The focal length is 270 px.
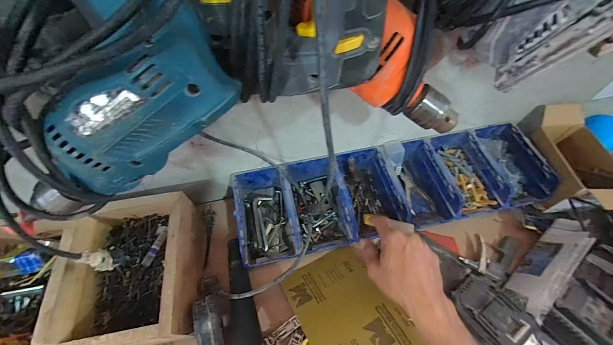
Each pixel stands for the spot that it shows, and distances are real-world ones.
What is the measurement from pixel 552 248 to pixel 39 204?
0.71m

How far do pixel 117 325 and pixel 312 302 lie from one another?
30.8 centimetres

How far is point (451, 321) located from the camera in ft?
1.01

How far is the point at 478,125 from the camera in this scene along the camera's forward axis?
0.55 metres

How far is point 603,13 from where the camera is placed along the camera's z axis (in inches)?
7.93

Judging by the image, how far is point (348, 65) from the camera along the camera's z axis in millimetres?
221

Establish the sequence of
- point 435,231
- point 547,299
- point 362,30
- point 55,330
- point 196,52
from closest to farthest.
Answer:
point 196,52 → point 362,30 → point 55,330 → point 547,299 → point 435,231

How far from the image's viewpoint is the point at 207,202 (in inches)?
22.79

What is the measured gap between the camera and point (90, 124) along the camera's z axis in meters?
0.19

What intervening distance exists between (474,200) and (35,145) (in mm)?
635

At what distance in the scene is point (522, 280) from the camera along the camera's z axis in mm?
448

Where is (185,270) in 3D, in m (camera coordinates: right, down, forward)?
(-0.190, 0.153, 0.421)

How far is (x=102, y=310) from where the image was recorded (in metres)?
0.42

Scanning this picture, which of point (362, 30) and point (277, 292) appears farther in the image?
point (277, 292)

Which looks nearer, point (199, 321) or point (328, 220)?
point (199, 321)

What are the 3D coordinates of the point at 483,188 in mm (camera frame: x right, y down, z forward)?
(352, 31, 536)

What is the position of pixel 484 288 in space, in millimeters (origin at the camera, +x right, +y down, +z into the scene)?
(280, 183, 423)

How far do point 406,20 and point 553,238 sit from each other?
1.601ft

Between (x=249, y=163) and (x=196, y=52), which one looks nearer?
(x=196, y=52)

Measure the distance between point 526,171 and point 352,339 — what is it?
18.86 inches

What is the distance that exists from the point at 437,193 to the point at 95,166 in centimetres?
53.8

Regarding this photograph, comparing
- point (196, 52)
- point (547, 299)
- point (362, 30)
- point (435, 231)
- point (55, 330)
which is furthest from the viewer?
point (435, 231)

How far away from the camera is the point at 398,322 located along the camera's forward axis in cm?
39.2
